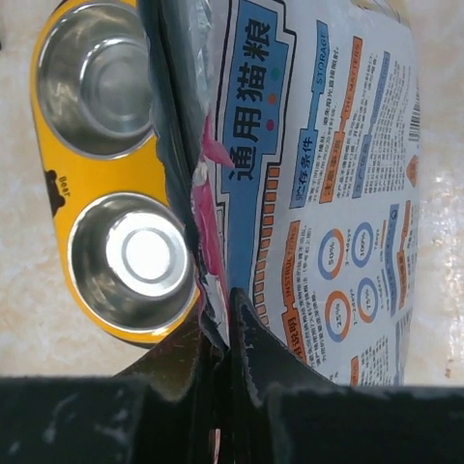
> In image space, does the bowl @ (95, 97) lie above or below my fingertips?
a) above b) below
a)
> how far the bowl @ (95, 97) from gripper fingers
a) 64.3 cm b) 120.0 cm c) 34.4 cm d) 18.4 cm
c)
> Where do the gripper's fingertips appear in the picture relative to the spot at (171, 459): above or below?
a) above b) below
a)
